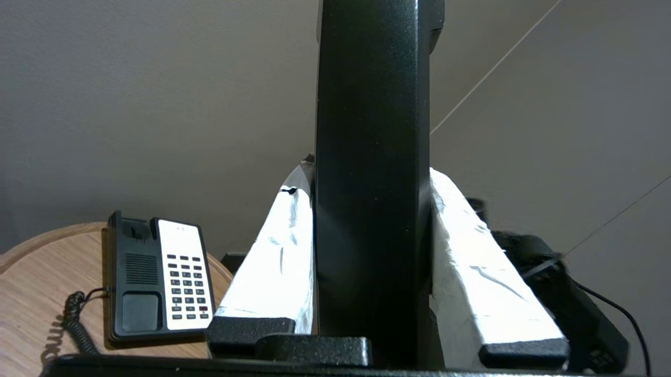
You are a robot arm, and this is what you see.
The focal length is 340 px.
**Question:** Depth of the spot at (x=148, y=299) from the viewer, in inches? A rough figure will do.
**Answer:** The spot at (x=148, y=299) sits about 20in away.

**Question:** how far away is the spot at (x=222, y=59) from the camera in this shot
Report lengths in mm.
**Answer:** The camera is 603mm from the spot at (x=222, y=59).

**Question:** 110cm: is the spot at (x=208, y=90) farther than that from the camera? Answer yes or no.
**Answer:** No

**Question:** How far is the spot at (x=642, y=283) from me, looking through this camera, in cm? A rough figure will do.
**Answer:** Depth: 72cm.

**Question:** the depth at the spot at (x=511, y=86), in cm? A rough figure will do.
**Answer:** Its depth is about 98cm.

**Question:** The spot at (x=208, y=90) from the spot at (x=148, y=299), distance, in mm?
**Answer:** That's roughly 374mm.

